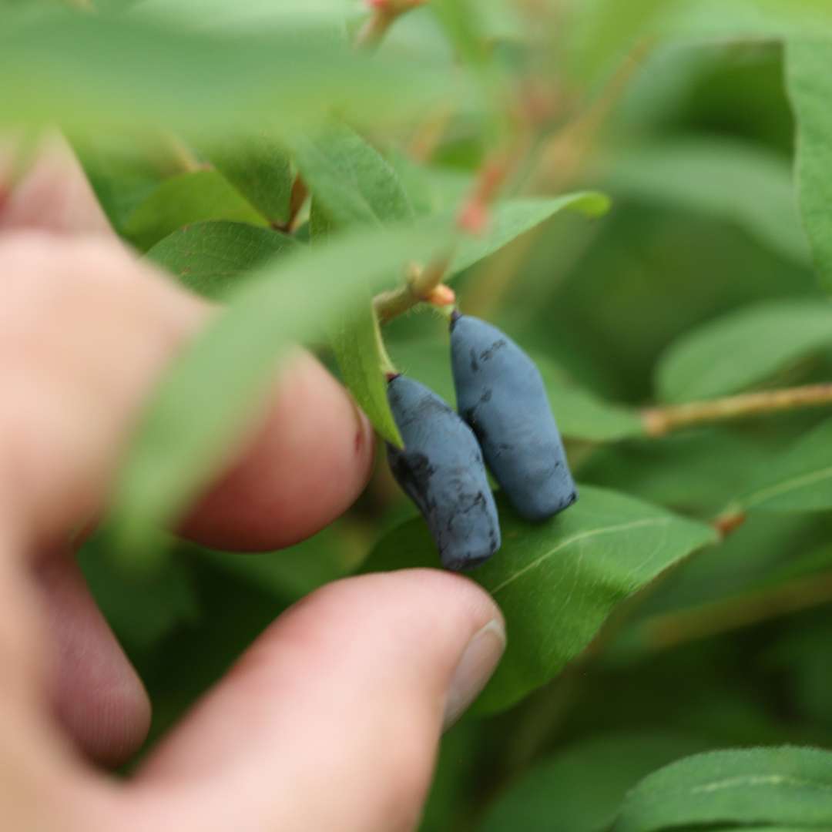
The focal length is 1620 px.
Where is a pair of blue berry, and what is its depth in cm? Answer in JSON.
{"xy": [478, 443], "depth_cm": 14.5}
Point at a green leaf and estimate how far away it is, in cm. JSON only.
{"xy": [560, 575], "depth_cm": 14.8}
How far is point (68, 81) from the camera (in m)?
0.095
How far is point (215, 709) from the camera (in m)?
0.125
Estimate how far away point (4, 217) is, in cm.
15.6
